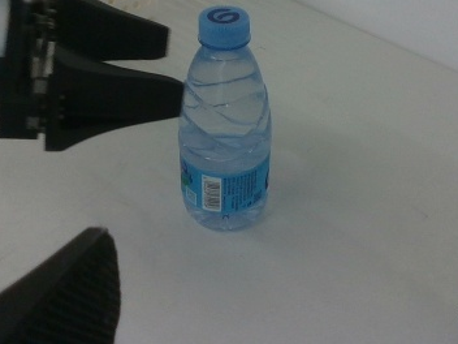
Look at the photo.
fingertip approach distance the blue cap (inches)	10
